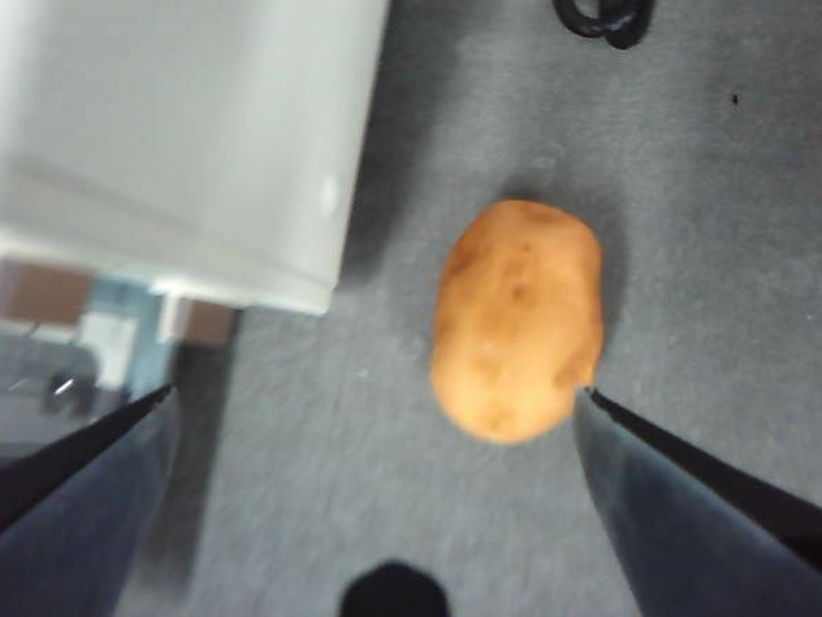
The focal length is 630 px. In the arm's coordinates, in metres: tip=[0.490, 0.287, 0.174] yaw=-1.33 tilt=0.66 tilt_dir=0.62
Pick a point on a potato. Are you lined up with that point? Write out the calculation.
Potato: pixel (518, 321)
Spot straight below the gripper: (462, 413)
Offset right in the picture: about 0.022 m
Offset up in the picture: about 0.032 m
Picture right, in the arm's axes = (cos(yaw), sin(yaw)) = (cos(-1.33), sin(-1.33)) = (0.238, -0.971)
Picture up, in the arm's axes = (-sin(yaw), cos(yaw)) = (0.971, 0.238)
Move = offset right * picture right + offset up * picture up = 0.022 * (0.238, -0.971) + 0.032 * (0.971, 0.238) = (0.036, -0.014) m
New position = tip + move = (0.490, 0.287) + (0.036, -0.014) = (0.526, 0.273) m
Distance to move = sqrt(0.036^2 + (-0.014)^2) = 0.039 m
Lined up (within 0.02 m)? 0.039 >= 0.02, so no
